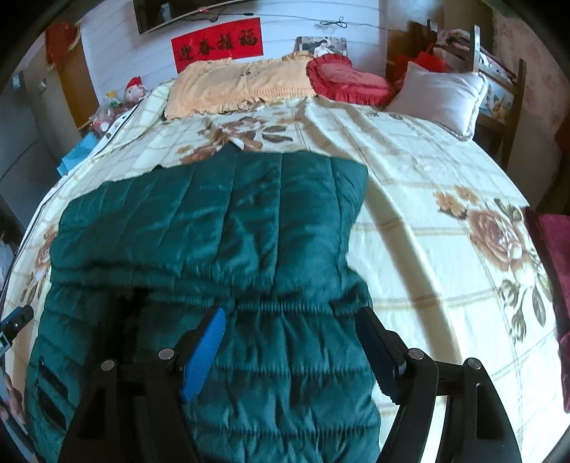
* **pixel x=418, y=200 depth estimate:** 266 millimetres
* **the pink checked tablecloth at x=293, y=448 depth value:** not visible
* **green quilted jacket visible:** yes
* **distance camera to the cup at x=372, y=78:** no cup in view
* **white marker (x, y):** not visible
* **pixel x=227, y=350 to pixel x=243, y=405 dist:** 43 millimetres
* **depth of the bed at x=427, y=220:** 243 millimetres
